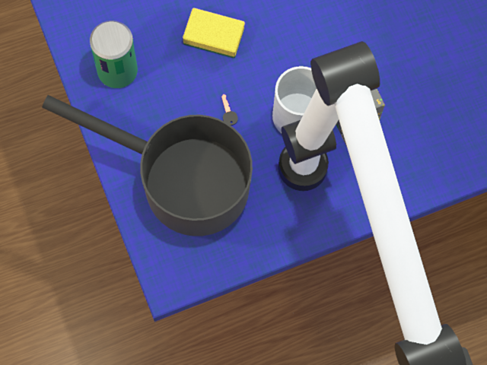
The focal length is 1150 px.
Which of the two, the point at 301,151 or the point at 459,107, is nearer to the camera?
the point at 301,151

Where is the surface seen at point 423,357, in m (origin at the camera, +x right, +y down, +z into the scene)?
(0.208, 0.202, 1.332)

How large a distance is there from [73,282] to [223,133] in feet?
2.580

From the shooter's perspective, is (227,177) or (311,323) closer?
(227,177)

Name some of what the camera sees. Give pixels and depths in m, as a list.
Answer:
- key (229,113): 1.870 m
- sponge (213,33): 1.889 m

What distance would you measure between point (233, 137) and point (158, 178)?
14.1 cm

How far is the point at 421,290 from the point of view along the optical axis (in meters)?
1.345

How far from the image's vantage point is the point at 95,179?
2530 mm

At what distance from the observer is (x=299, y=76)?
5.959 ft

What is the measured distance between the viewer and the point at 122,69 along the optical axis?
1815 millimetres

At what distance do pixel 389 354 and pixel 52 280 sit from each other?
730 mm

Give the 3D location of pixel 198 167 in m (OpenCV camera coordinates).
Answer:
(-0.071, -0.024, 1.839)

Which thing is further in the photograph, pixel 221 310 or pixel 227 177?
pixel 221 310

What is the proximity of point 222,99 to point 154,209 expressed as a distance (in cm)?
23.2

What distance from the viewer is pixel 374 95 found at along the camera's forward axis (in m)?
1.708

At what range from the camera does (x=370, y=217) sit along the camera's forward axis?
136.2cm

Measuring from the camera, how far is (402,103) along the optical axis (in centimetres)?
188.5

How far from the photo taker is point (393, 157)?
1.854m
